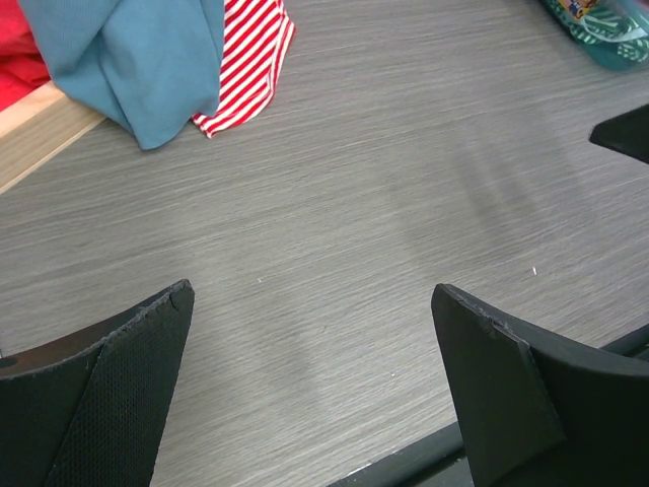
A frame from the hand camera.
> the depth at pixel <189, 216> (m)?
Close to 0.351 m.
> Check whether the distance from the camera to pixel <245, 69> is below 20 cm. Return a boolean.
false
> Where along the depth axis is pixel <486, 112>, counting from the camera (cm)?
Close to 46.4 cm.
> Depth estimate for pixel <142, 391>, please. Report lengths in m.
It's about 0.107 m away.
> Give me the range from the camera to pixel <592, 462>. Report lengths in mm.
69 mm, roughly.
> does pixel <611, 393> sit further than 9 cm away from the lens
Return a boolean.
false
